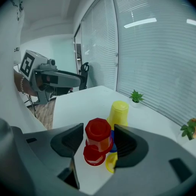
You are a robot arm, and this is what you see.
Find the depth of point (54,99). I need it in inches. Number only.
86.2
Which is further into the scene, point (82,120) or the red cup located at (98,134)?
point (82,120)
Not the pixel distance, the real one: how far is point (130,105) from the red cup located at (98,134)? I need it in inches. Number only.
15.1
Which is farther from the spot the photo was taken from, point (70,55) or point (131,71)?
point (70,55)
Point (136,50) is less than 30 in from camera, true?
yep
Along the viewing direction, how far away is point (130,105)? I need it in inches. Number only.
15.0
